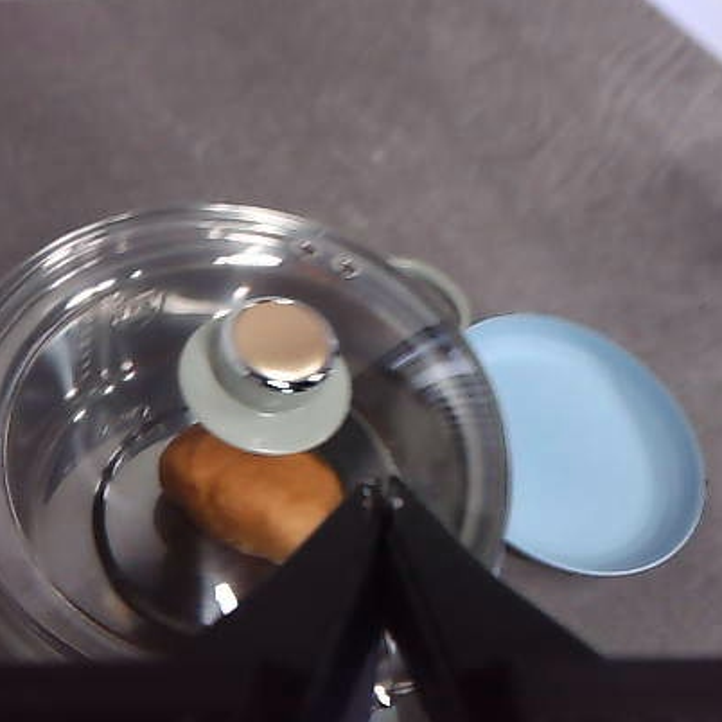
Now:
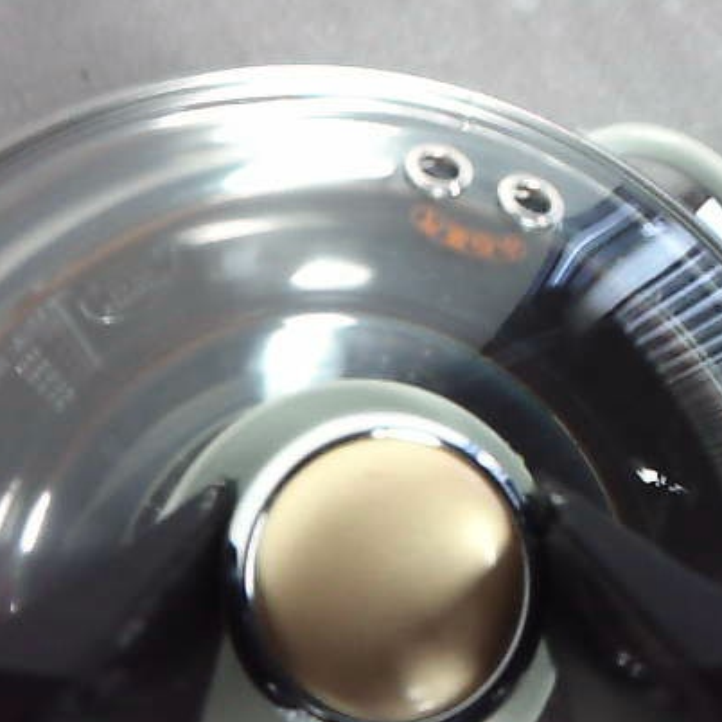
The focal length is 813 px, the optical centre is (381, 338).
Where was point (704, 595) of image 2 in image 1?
on the gripper
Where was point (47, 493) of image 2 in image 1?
[111, 365]
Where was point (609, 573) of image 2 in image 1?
on the gripper
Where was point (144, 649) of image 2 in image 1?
on the gripper
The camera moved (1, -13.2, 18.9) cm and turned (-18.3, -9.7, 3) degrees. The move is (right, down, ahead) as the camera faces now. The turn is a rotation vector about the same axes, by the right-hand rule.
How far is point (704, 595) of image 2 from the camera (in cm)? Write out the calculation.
In image 1: it moves with the camera, so can't triangulate
Estimated depth: about 9.1 cm
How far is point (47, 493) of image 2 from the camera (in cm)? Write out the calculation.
In image 1: (111, 365)
Lens distortion: small
Without the rotation = (111, 365) rotated by (18.3, 9.7, -3) degrees = (246, 113)
Disparity in y = 113 - 493 = -380 px
Pixels from centre = 113 - 338 = -225 px
Depth = (focal length * move down - pixels from centre * move ahead) / disparity = (813 * (-13.2) - (-225) * 18.9) / (-380) = (-10731.6 - (-4252.5)) / (-380) = -6479.1 / (-380) = 17.1 cm
